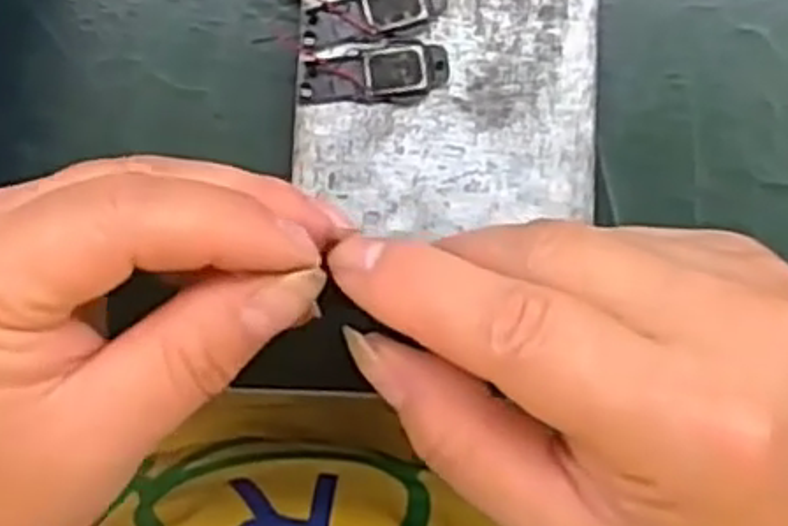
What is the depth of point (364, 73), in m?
0.27
